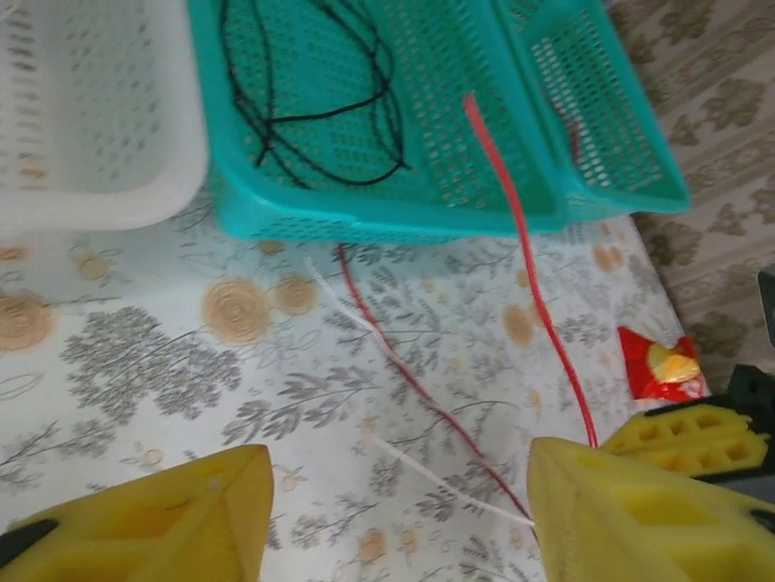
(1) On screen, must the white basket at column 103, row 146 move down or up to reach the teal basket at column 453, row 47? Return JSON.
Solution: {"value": "up"}
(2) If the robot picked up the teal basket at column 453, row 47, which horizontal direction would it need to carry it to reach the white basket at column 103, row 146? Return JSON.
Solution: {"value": "left"}
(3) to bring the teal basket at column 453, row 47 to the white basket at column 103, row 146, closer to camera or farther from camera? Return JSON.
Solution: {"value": "closer"}
